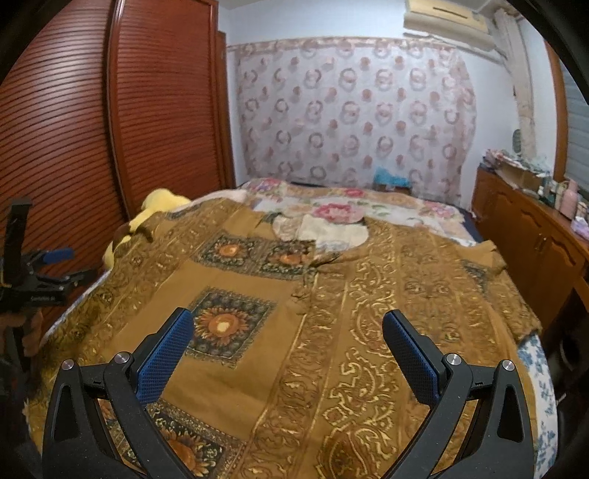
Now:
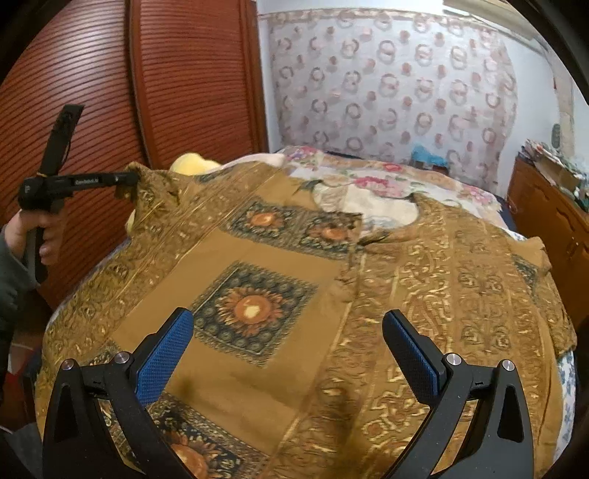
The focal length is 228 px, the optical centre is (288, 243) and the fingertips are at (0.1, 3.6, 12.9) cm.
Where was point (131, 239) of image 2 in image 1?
[115, 269]
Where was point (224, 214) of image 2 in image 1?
[195, 247]
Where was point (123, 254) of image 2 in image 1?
[108, 283]
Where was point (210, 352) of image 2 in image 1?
[191, 361]
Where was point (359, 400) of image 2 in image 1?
[316, 390]
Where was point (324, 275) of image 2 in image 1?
[282, 293]
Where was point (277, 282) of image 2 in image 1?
[243, 302]
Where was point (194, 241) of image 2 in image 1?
[170, 271]
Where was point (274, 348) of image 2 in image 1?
[242, 352]
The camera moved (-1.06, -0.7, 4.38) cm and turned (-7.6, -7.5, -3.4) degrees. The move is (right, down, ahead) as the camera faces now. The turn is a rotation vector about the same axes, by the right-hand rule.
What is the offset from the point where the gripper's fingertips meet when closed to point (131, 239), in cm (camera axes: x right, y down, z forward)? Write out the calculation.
Same point in image 1: (115, 269)
Lens distortion: too large to triangulate
Depth ~ 24.8 cm
Right of the camera ~ -20.7 cm
Down from the camera ~ -0.5 cm
Offset = (right, down, depth) - fingertips = (-20.7, -0.5, 24.8) - (0.1, 3.6, 12.9) = (-20.8, -4.1, 11.9) cm
Is that point where the fingertips would close? no
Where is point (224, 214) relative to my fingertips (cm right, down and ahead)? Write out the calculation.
Same point in image 1: (195, 247)
Lens distortion: small
Corrected for the turn = (195, 247) rotated by (7.6, 7.5, 3.4) degrees = (228, 213)
Shift in x = 228 - 224 = 4 px, too small to triangulate
Depth ~ 30.6 cm
Right of the camera ~ -8.8 cm
Down from the camera ~ -4.1 cm
Offset = (right, down, depth) - fingertips = (-8.8, -4.1, 30.6) - (0.1, 3.6, 12.9) = (-8.9, -7.7, 17.7) cm
Is that point where the fingertips would close? no
